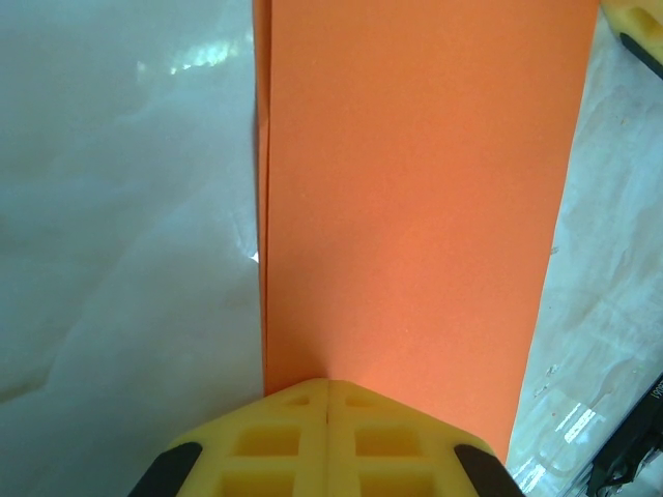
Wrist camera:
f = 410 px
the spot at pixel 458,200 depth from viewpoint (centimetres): 10
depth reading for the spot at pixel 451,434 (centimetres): 7
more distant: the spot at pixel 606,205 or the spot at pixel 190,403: spot at pixel 606,205
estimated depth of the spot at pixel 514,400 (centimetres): 16
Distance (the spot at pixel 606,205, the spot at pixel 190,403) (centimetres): 16
